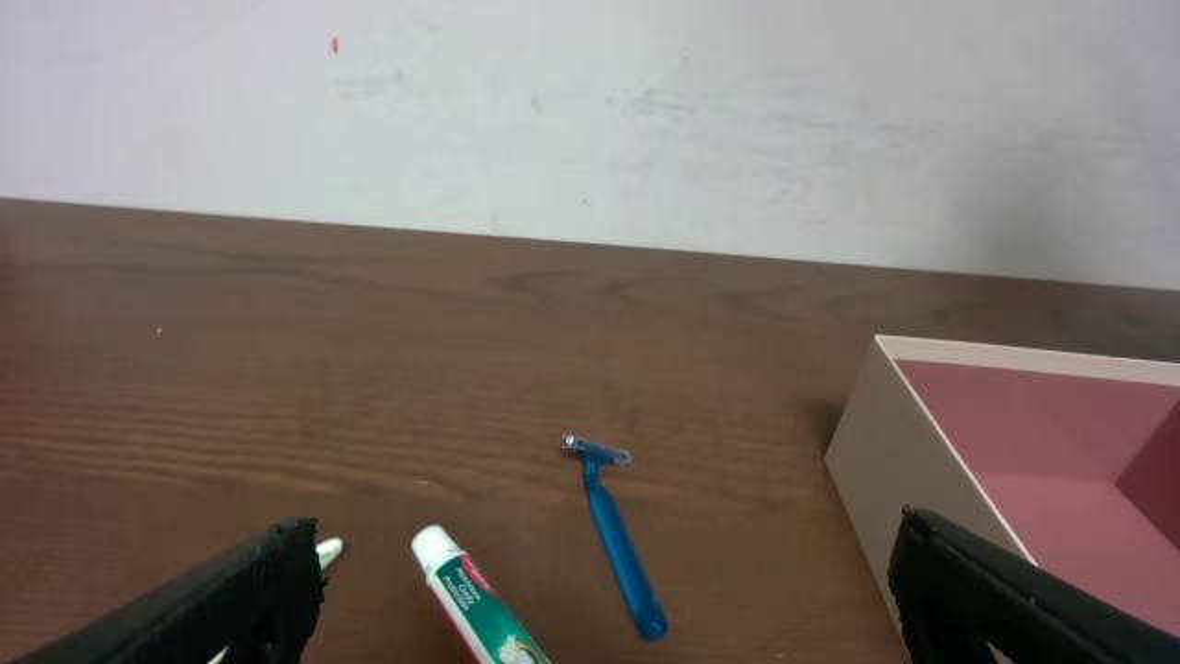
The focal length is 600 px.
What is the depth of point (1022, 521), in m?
0.341
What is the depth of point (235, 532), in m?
0.287
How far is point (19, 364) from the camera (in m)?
0.376
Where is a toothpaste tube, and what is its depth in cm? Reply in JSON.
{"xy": [436, 550], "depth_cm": 26.4}
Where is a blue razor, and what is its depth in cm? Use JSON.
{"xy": [600, 454], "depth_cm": 35.0}
